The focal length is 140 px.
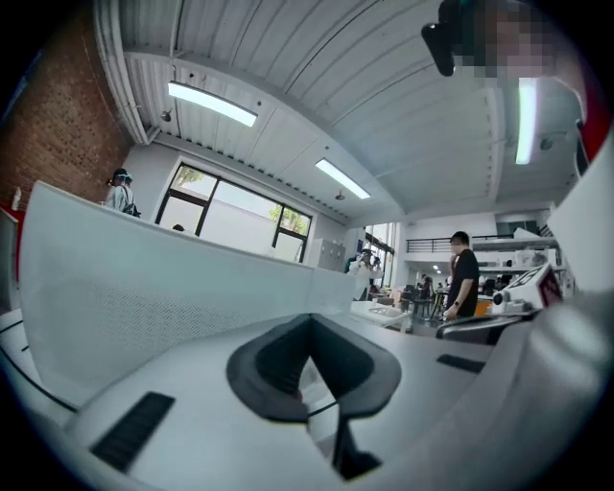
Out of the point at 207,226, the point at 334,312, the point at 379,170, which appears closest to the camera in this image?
the point at 334,312

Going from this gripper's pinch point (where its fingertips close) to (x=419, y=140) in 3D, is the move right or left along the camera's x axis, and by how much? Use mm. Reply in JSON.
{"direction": "right", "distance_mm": 1483}

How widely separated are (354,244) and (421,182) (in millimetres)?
3020

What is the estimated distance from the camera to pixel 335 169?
197.7 centimetres

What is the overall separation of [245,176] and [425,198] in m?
3.951

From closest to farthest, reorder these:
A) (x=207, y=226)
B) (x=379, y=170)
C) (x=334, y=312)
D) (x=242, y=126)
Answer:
1. (x=334, y=312)
2. (x=242, y=126)
3. (x=379, y=170)
4. (x=207, y=226)

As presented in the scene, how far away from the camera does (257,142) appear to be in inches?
82.19

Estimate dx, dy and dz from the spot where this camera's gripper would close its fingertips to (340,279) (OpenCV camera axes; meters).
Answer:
(0.037, -0.004, 0.094)

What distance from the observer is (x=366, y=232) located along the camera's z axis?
5159mm

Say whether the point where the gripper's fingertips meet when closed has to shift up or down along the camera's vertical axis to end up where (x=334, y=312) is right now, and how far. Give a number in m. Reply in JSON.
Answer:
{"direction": "down", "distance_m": 0.043}

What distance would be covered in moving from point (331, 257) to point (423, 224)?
4151 millimetres

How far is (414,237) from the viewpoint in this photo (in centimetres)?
491.6

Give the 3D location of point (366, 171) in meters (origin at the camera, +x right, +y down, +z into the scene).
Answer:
(0.922, -1.177, 2.061)

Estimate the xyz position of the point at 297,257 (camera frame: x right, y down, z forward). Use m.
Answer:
(-0.290, 0.330, 3.865)

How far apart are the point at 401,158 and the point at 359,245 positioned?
11.491ft

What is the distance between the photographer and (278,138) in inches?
77.60

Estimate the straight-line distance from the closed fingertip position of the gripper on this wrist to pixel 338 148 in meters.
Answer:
2.193

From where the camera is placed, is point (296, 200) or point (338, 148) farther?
point (296, 200)

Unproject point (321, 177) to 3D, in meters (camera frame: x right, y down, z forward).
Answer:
(0.272, -1.399, 2.833)

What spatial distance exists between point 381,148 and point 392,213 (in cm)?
210.0

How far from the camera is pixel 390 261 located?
17.552 ft

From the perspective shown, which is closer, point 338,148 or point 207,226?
point 338,148

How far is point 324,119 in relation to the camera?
152.1 cm

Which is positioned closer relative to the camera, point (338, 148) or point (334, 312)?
point (334, 312)

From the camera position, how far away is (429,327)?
2512 mm

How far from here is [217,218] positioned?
8.994 ft

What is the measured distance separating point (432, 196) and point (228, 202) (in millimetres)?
4364
